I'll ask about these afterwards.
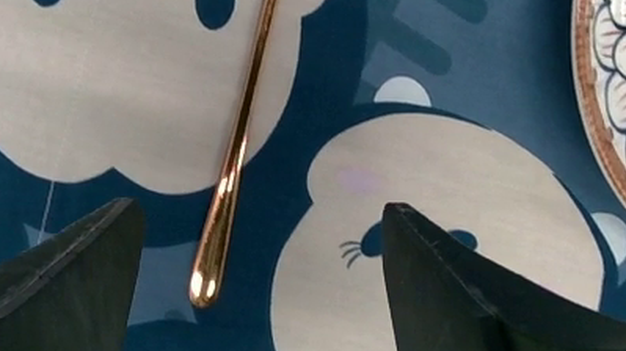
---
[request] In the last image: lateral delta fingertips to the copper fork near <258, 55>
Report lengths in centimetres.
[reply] 0.4 centimeters to the left.
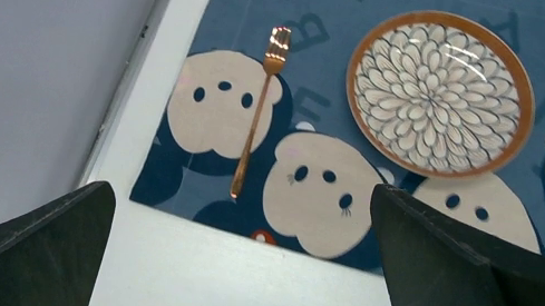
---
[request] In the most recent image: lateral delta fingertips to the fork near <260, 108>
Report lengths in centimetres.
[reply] 0.6 centimeters to the right.
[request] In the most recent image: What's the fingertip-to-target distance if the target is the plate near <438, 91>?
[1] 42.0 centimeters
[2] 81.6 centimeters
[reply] [1] 42.0 centimeters
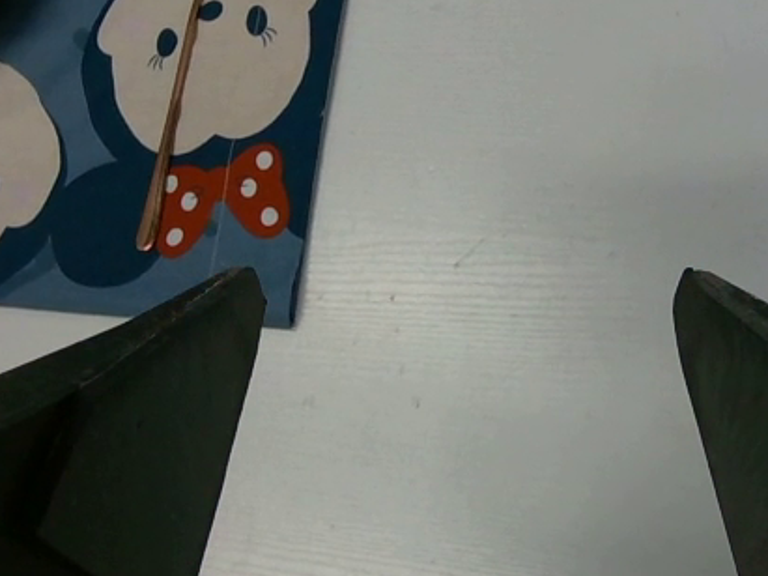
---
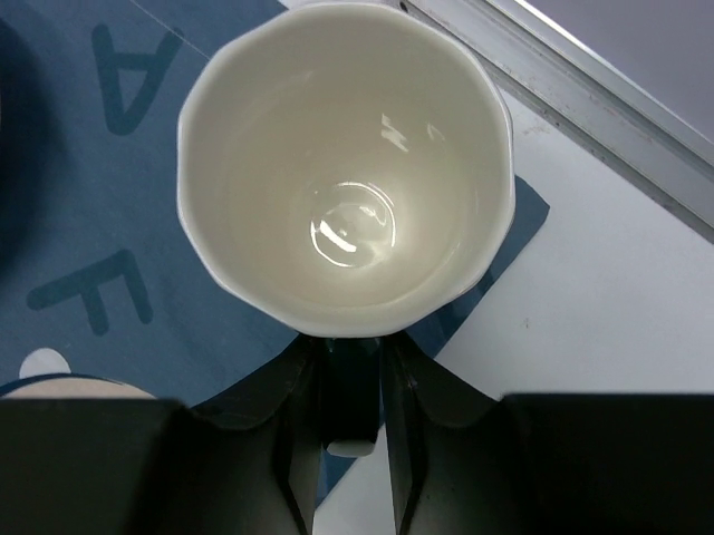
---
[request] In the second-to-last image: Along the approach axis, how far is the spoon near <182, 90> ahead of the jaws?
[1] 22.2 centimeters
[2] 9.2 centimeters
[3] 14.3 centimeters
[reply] [1] 22.2 centimeters
